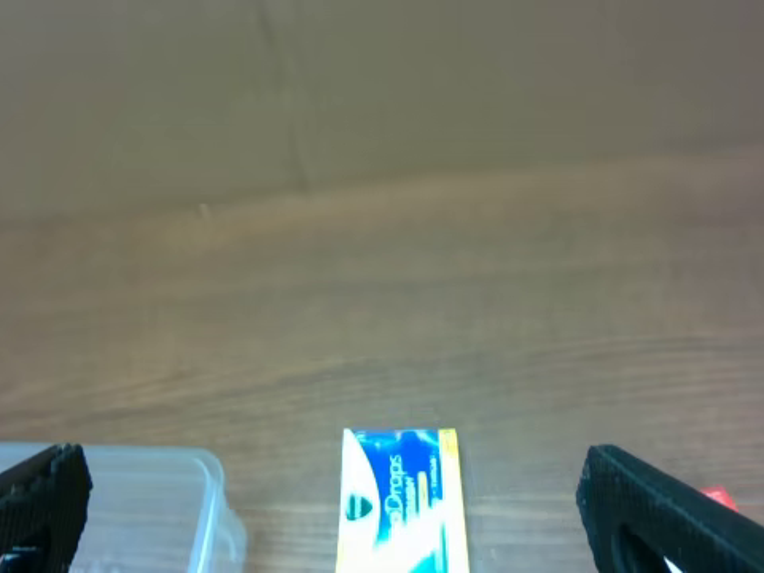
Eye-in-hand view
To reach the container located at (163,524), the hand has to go left.
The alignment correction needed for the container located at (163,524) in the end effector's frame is 12.3 cm left and 25.0 cm down.
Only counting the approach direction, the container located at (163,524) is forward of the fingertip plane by 20.1 cm.
